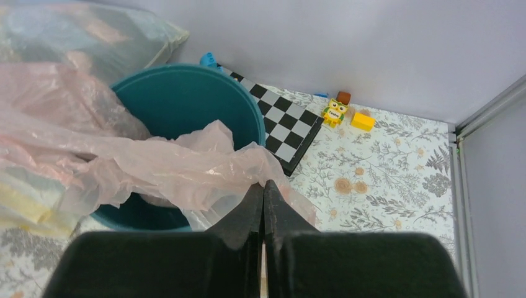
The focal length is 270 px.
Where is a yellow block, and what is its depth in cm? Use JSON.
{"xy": [362, 121], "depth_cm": 65.2}
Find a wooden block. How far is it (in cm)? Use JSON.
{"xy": [344, 96], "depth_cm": 68.0}
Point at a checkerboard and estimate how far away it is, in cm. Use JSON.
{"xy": [293, 124], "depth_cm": 62.6}
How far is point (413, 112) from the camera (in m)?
0.686
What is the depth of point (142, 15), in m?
0.576
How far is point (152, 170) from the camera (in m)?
0.171
